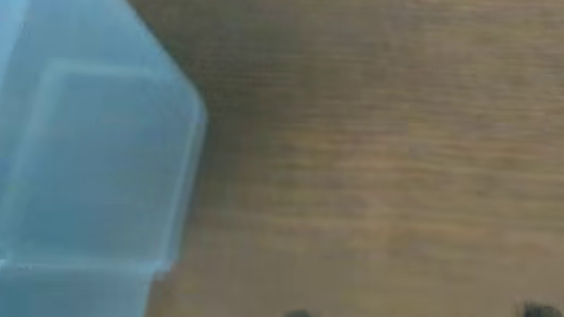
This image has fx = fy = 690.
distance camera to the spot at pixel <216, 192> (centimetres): 26.5
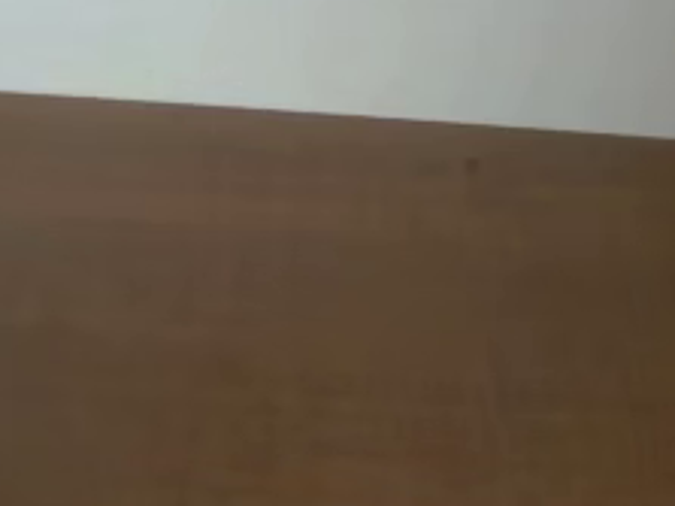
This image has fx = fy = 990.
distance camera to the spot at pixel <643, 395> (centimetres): 41.4
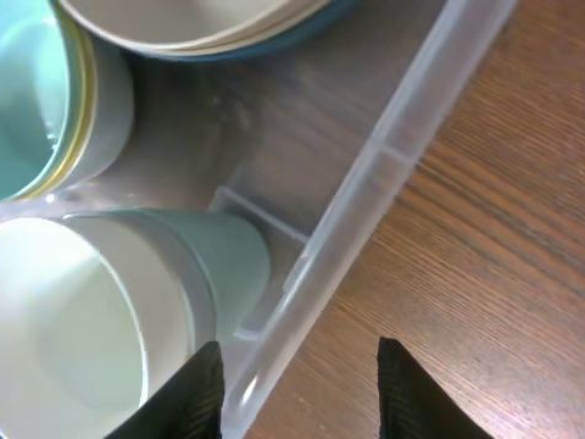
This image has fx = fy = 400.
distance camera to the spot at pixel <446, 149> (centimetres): 20.1
